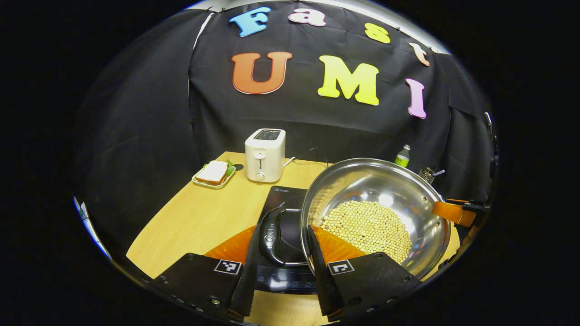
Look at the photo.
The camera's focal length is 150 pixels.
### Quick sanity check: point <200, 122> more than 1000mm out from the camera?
No

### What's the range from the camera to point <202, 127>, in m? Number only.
0.679

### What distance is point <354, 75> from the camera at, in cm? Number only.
53.7

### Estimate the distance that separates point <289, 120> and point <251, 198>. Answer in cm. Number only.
47.3

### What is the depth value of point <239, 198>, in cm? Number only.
39.9

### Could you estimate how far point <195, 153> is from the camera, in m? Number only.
0.721

